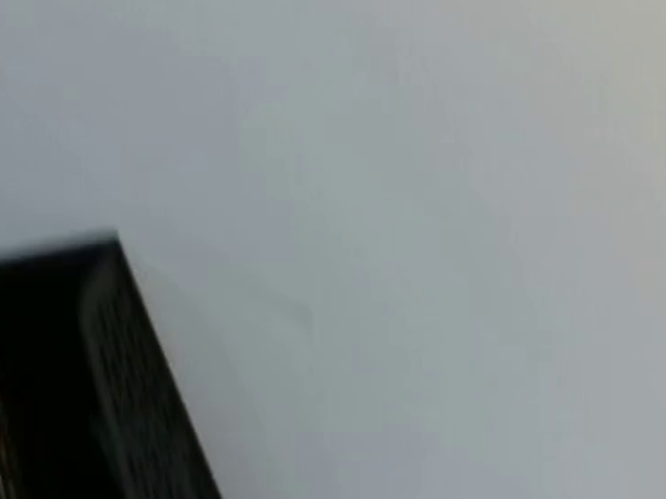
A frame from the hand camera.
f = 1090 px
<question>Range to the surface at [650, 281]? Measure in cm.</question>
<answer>61.2 cm</answer>
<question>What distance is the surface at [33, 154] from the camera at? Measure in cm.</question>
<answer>61.1 cm</answer>
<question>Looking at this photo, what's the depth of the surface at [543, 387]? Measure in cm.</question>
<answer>65.2 cm</answer>
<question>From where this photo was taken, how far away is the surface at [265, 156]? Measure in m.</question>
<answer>0.598 m</answer>
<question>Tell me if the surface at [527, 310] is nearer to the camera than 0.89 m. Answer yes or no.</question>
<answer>yes</answer>
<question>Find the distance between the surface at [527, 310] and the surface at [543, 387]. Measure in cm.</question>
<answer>5.5 cm</answer>
